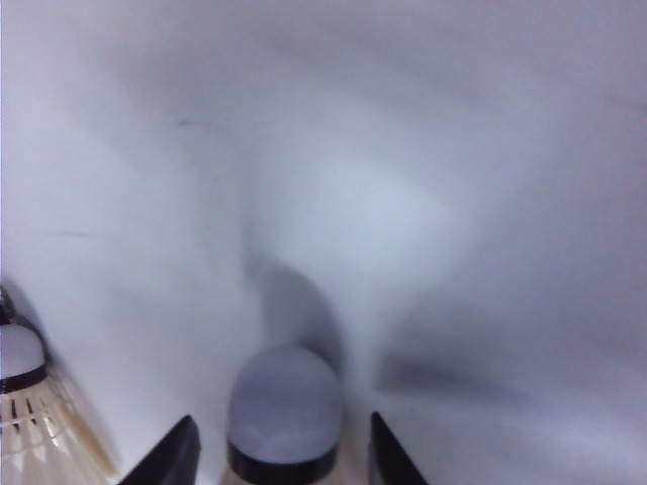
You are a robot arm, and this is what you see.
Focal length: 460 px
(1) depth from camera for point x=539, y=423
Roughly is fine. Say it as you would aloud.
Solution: nine centimetres
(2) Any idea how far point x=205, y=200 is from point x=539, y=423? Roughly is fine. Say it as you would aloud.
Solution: nine centimetres
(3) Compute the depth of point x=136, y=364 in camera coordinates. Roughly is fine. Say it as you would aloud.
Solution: seventeen centimetres
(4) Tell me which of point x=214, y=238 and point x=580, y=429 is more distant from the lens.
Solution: point x=214, y=238
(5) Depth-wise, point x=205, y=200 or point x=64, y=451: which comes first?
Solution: point x=205, y=200
